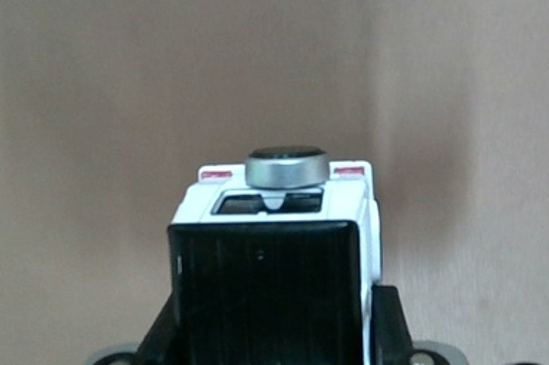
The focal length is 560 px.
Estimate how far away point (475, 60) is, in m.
0.163
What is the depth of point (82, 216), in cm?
17.5
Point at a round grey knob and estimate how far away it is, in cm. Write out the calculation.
Pixel: (285, 165)
Endpoints: (245, 168), (328, 168)
Apparent span = 328 - 245 = 83 px
Actual span: about 2.0 cm
Distance = focal length * actual span / apparent span = 560 * 2.0 / 83 = 13.5 cm
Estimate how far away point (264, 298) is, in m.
0.119
